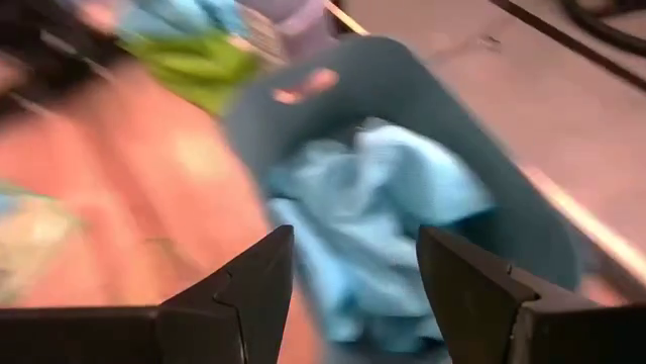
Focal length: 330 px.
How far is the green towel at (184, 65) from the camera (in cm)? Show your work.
Physical span ≈ 9.8 cm
Edges: (169, 88), (208, 33)
Span in the image = √((208 − 169)² + (88 − 33)²) = 67 px
Distance from the camera = focal length × physical span / span in the image = 330 × 9.8 / 67 = 48.3 cm
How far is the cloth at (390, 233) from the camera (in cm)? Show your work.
Physical span ≈ 15.6 cm
Edges: (303, 273), (485, 190)
Span in the image = √((485 − 303)² + (273 − 190)²) = 200 px
Distance from the camera = focal length × physical span / span in the image = 330 × 15.6 / 200 = 25.7 cm
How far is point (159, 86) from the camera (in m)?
0.48
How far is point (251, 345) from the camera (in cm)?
6.6
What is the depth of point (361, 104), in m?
0.36
